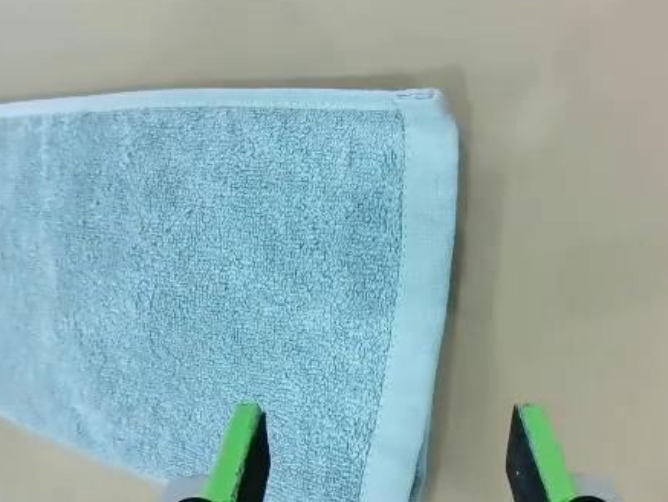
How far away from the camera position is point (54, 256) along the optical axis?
25.5 centimetres

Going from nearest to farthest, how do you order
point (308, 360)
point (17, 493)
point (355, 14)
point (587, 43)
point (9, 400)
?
point (587, 43)
point (355, 14)
point (308, 360)
point (9, 400)
point (17, 493)

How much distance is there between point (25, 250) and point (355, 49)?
0.197 metres

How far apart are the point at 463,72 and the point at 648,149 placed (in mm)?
70

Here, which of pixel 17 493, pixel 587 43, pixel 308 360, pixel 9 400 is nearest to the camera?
pixel 587 43

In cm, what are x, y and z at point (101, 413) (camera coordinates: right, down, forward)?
(-12.0, 8.1, 25.7)

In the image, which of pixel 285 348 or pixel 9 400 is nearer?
pixel 285 348

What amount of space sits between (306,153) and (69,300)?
145mm

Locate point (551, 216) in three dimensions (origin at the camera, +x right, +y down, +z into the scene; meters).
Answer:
(0.075, -0.013, 0.180)

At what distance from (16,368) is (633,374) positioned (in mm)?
310

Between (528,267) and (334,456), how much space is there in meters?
0.107

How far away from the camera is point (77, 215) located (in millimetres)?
246

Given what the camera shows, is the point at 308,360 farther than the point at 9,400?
No

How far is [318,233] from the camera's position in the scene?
8.18 inches

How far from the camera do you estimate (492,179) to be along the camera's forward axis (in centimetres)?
18.5

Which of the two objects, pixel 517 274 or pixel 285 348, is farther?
pixel 285 348

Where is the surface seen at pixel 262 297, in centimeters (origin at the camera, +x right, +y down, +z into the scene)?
(-2.9, 1.8, 21.9)

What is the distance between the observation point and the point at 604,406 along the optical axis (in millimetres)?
181

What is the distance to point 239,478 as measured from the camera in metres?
0.111

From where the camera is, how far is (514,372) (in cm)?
19.1

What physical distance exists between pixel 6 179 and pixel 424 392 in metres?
0.238

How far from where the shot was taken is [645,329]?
173 mm

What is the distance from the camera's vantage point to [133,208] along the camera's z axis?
9.20 inches
